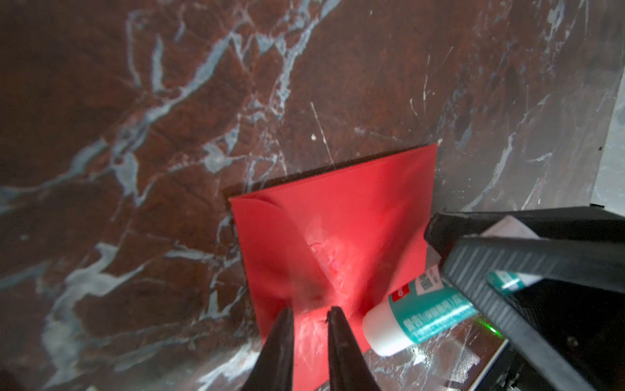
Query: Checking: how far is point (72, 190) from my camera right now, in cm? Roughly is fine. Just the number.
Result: 6
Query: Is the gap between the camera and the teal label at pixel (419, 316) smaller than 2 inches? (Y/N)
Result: N
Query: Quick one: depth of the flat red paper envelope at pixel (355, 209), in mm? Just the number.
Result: 103
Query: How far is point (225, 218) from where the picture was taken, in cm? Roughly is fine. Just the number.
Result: 8
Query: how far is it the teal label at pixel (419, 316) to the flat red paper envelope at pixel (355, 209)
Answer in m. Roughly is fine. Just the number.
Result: 0.05
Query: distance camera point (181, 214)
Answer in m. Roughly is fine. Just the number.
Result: 0.07
